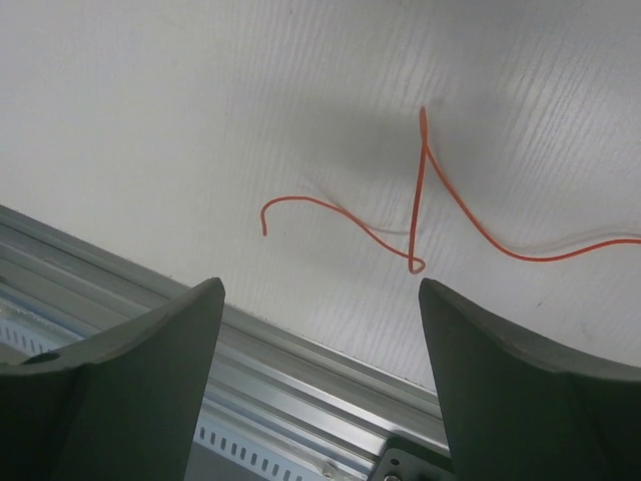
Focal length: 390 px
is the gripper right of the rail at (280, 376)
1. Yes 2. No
1
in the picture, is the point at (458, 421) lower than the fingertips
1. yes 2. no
1
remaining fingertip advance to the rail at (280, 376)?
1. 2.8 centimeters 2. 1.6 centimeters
1
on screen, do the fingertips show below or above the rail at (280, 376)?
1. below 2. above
2
